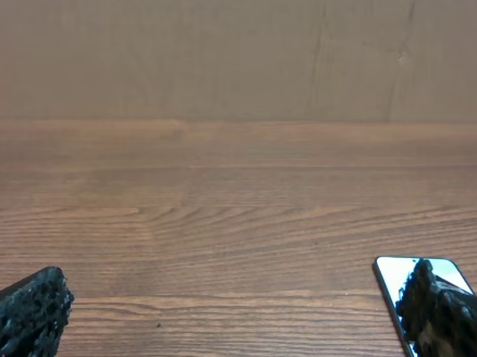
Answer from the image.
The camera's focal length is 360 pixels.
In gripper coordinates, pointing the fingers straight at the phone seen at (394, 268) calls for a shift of 14.1 cm right and 15.8 cm down.
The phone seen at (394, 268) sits 27.5 cm from the gripper's fingertips.
